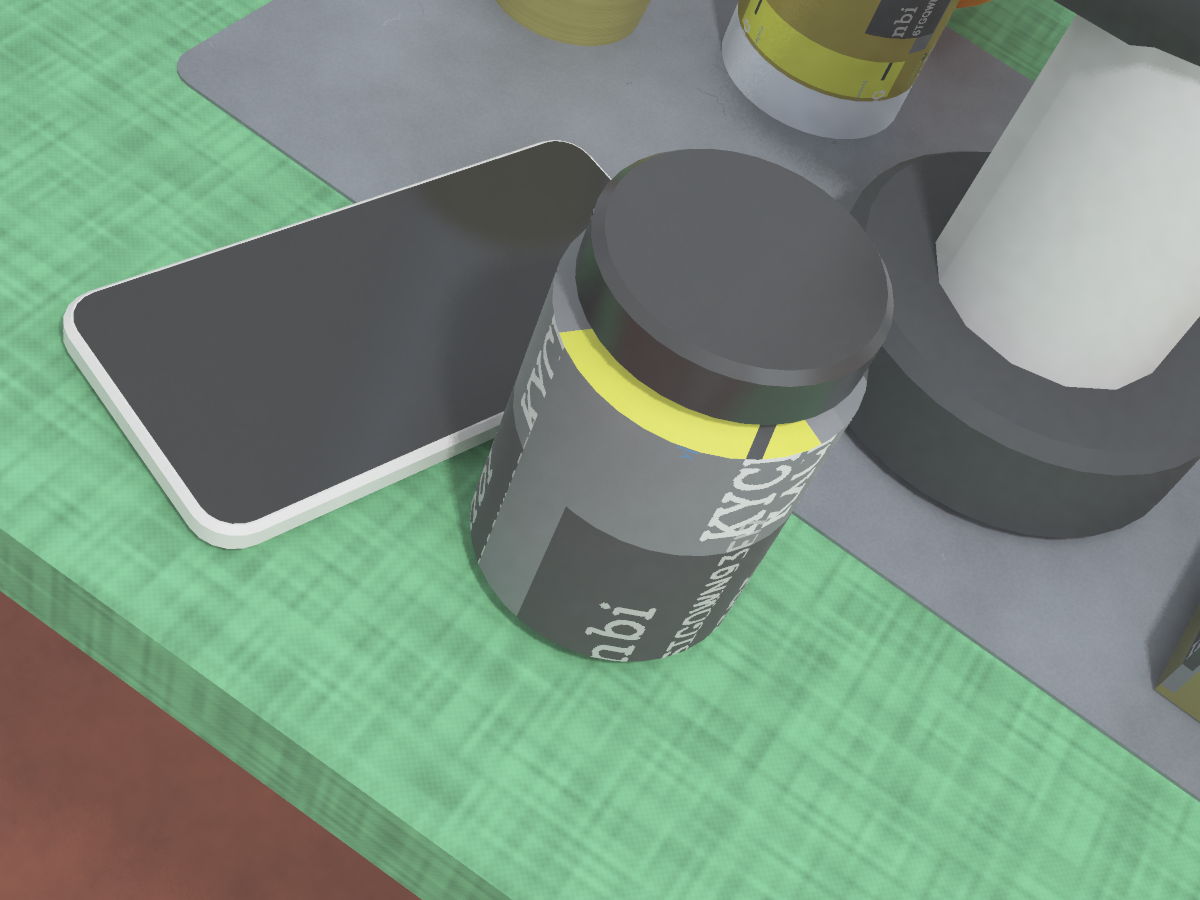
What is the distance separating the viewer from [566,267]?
1.014 feet

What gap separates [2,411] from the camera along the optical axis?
0.352 meters

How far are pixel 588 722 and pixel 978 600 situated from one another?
0.108 m

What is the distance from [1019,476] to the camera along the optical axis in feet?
1.278

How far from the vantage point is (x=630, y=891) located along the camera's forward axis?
0.325 metres

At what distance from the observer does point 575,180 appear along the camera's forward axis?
43.3 cm

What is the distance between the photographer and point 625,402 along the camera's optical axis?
0.293m

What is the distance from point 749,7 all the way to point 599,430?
223mm

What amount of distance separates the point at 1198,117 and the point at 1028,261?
5.5 cm

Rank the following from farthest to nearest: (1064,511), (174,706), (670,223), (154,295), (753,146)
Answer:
1. (753,146)
2. (1064,511)
3. (154,295)
4. (174,706)
5. (670,223)

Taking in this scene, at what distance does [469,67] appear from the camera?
1.513 feet

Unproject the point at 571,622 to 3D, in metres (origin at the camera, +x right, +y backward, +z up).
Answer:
(-0.006, -0.341, -0.036)

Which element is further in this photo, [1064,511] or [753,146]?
[753,146]

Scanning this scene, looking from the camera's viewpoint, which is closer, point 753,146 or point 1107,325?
point 1107,325

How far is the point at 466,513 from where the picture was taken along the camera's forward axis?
14.55 inches

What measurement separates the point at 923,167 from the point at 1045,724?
150 mm

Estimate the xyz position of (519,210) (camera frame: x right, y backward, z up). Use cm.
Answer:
(-2.1, -42.0, 6.2)
